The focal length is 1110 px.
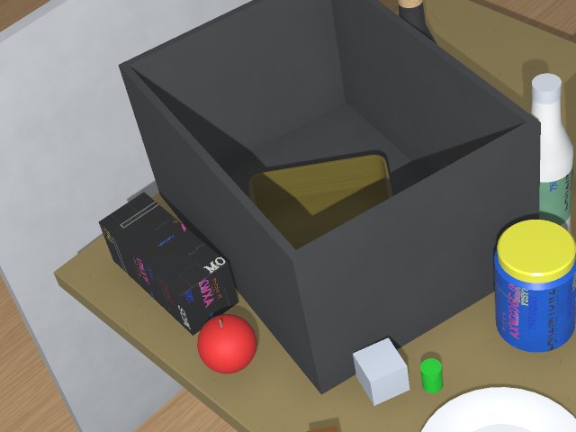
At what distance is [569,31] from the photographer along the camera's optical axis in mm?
2555

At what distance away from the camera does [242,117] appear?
4.792ft

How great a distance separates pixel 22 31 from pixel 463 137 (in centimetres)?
57.3

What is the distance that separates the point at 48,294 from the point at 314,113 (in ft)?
1.601

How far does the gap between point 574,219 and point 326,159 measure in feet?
1.082

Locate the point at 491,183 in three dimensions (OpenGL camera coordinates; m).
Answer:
(0.211, 0.034, -1.157)

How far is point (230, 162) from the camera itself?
1495mm

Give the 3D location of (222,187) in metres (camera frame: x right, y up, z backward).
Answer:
(-0.068, 0.030, -1.161)

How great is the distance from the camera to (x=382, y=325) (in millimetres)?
1199

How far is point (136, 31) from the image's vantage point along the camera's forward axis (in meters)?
1.549

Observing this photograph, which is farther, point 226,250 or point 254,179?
point 254,179

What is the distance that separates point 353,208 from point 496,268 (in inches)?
11.03

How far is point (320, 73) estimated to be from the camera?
1.490 metres

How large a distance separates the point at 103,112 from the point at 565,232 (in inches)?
27.87

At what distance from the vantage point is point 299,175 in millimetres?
1401

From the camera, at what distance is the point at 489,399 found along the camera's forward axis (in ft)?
3.822

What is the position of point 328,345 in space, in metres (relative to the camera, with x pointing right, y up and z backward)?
(0.043, -0.135, -1.169)

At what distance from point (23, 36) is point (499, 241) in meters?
0.665

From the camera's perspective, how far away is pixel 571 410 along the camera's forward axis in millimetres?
1156
